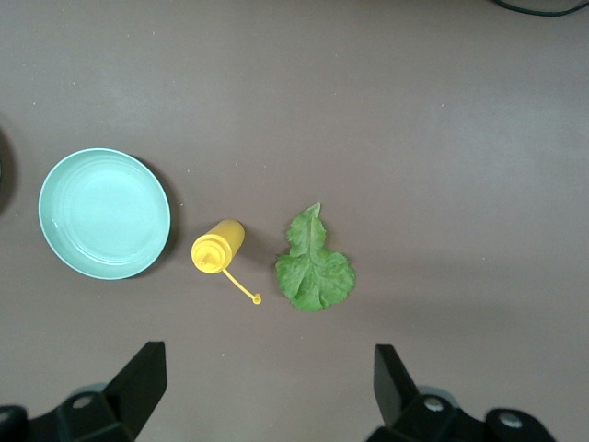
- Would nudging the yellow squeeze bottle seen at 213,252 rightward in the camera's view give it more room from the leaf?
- No.
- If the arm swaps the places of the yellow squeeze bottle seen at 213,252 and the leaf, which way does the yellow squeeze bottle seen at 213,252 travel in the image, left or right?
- Right.
